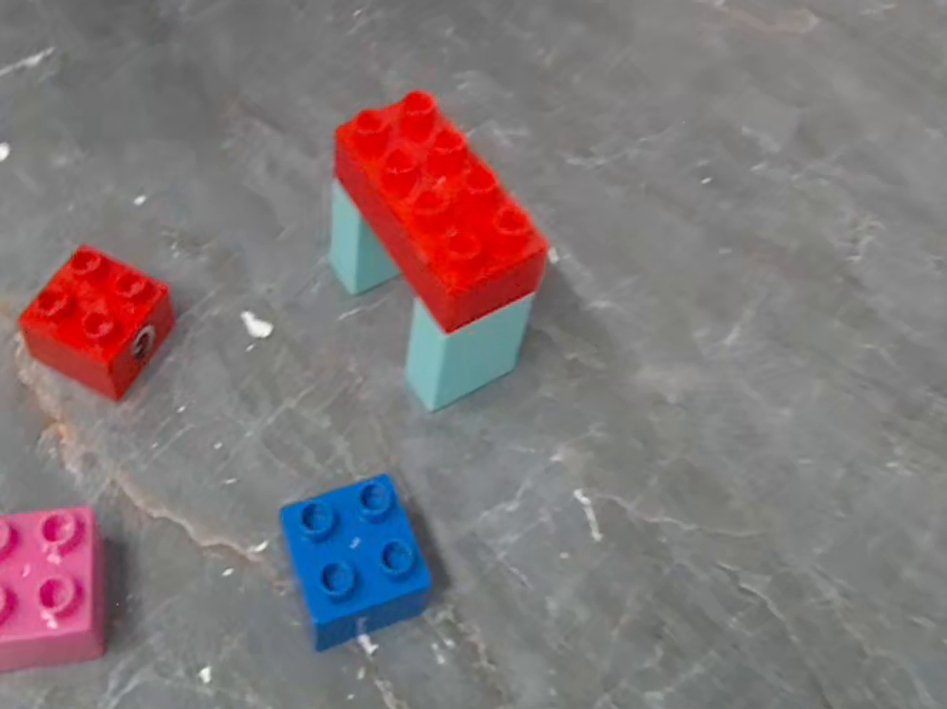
**Question:** Moving the small blue brick @ <352, 541> horizontally to reach the pink brick @ <29, 571>: right or left?
**Answer:** Left.

**Question:** Check this for me: is the small blue brick @ <352, 541> wider than 20 millimetres? (yes/no)
**Answer:** Yes.

